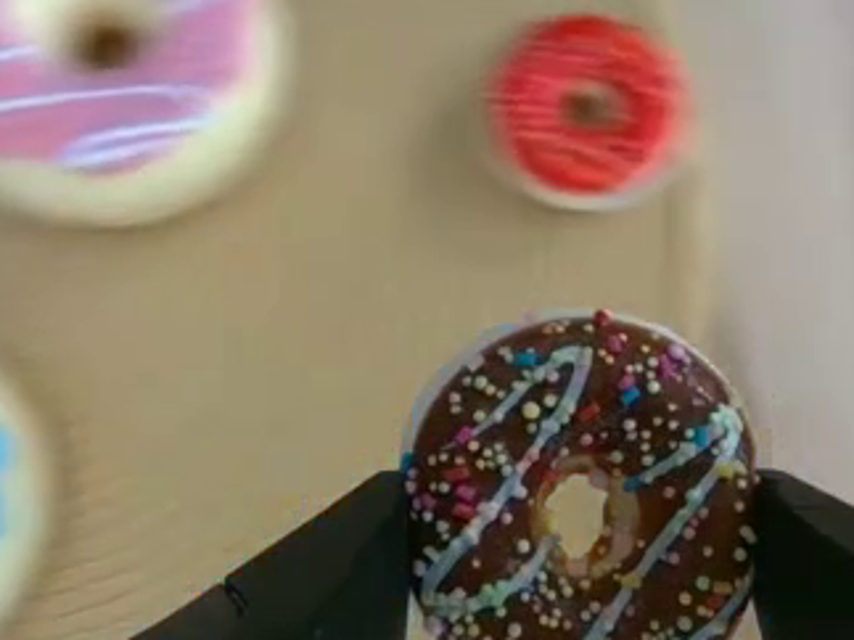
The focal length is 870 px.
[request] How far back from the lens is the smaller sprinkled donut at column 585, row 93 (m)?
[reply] Its depth is about 0.208 m.
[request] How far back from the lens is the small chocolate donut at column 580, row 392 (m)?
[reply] Its depth is about 0.098 m.
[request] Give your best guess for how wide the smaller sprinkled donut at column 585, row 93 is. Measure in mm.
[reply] The smaller sprinkled donut at column 585, row 93: about 47 mm.
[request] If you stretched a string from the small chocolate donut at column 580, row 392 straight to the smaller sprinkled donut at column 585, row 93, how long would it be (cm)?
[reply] Best guess: 13.0 cm.
